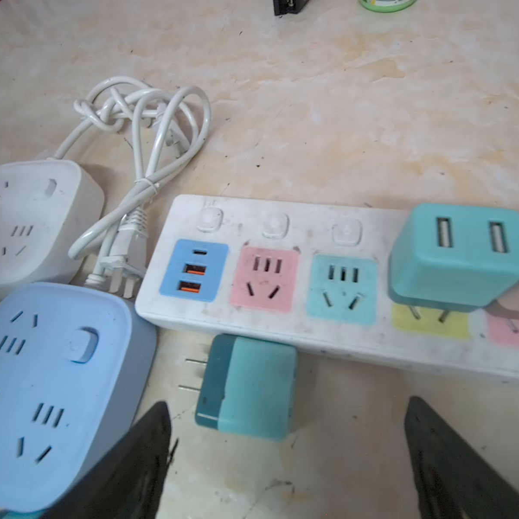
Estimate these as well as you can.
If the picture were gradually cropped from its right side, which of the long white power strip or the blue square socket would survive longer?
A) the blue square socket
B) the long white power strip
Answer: A
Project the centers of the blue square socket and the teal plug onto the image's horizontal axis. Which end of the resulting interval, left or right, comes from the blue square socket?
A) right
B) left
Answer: B
